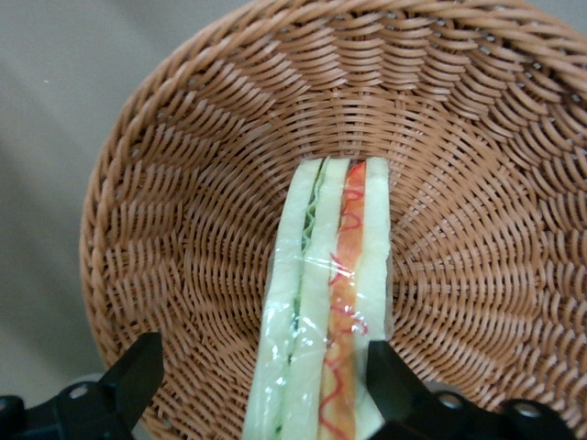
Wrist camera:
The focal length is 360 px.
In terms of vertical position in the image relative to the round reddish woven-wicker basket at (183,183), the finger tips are further down.
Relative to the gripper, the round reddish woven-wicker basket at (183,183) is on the left.
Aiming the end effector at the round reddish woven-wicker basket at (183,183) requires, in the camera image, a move up.
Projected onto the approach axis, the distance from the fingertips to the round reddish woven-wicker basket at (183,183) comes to 6 cm.
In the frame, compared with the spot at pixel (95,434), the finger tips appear higher.
